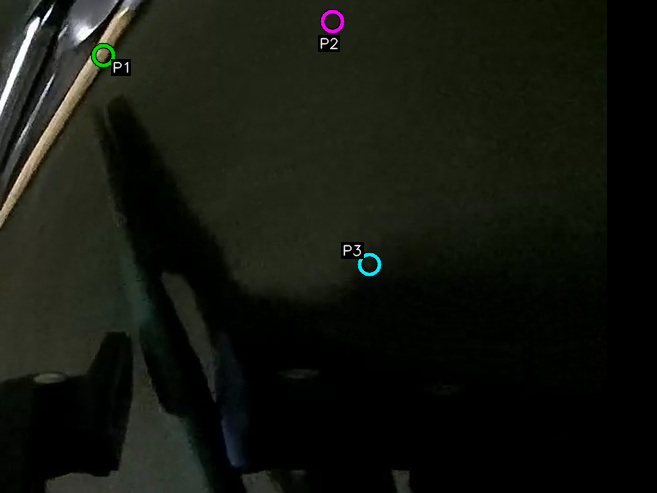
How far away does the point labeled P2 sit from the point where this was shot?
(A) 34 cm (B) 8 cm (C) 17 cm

(C)

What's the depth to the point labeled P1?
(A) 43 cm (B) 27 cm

(B)

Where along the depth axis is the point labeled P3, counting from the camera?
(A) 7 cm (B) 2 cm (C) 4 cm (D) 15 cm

(D)

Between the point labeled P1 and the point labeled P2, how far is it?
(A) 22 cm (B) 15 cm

(B)

